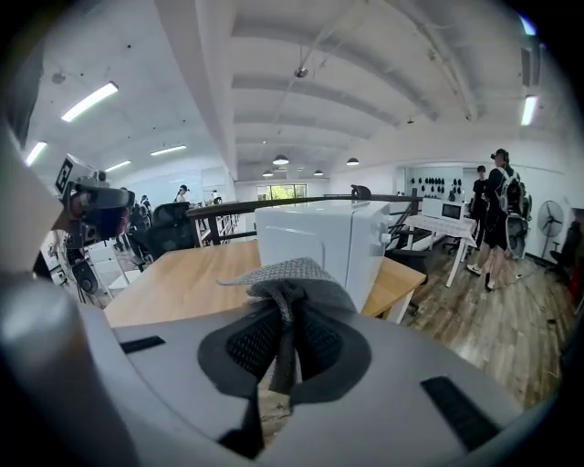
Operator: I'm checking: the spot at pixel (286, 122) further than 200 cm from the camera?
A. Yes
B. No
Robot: A
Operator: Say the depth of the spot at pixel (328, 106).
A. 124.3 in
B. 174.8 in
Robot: A
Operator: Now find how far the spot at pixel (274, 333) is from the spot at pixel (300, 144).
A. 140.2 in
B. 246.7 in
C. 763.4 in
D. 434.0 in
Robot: B
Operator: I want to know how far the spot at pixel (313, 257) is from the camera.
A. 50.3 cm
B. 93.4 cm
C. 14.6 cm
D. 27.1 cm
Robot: D
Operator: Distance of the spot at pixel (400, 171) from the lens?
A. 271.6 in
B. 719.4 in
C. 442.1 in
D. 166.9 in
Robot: D
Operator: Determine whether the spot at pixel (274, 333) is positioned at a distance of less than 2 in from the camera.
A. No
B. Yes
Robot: A
